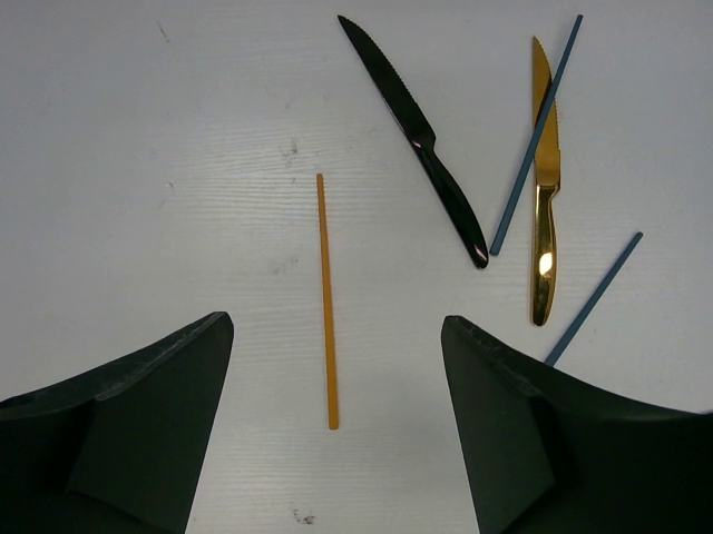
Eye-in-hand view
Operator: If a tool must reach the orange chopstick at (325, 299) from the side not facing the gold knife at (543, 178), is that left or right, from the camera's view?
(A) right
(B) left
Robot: B
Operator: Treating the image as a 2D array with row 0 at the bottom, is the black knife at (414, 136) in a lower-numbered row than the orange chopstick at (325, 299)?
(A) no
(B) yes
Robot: A
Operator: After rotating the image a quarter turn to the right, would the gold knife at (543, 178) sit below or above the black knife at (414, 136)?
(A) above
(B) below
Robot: B
